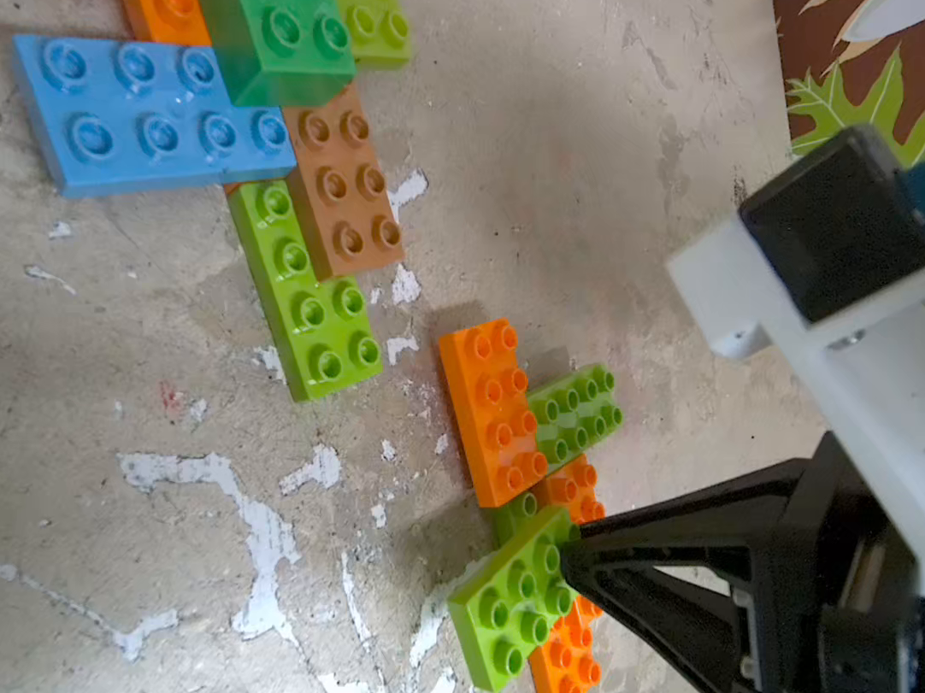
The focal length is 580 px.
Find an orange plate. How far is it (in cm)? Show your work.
Position in the image: (487, 382)
Edge pixels: (473, 327), (514, 495)
Span in pixels = sqrt((514 - 473)^2 + (495 - 327)^2) = 173 px
Physical span: about 6.1 cm
Depth = focal length * physical span / span in pixels = 580 * 6.1 / 173 = 20.5 cm
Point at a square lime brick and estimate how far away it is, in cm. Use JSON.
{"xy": [316, 314], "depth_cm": 17.9}
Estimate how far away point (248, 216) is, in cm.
17.1
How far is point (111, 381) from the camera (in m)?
0.150
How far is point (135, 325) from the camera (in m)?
0.155
